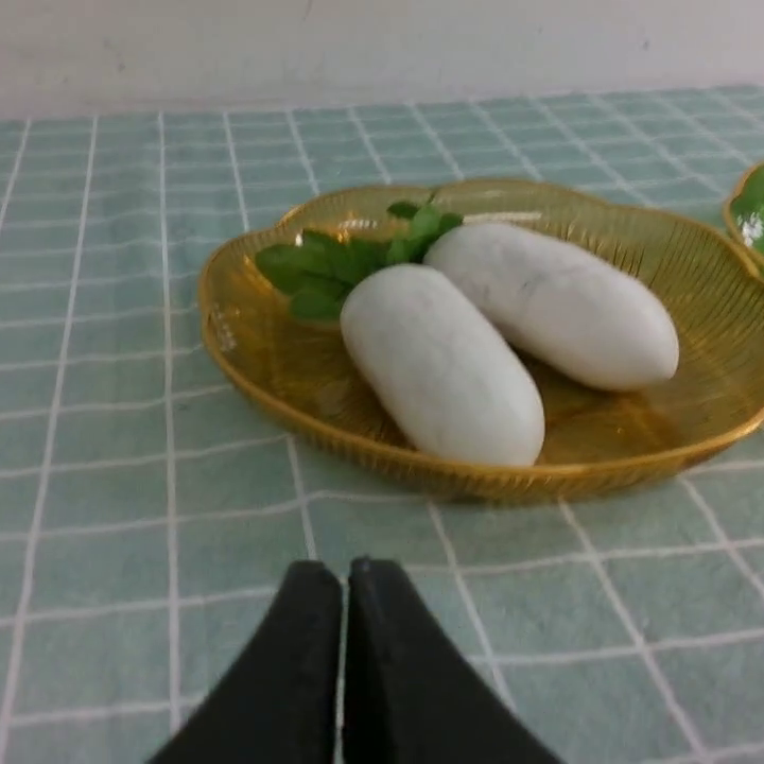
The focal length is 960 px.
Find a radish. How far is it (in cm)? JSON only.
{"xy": [570, 309], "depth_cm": 38.6}
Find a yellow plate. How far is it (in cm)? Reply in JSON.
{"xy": [622, 438], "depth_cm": 38.2}
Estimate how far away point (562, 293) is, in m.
0.389
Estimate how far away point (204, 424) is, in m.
0.394
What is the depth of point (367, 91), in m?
0.758
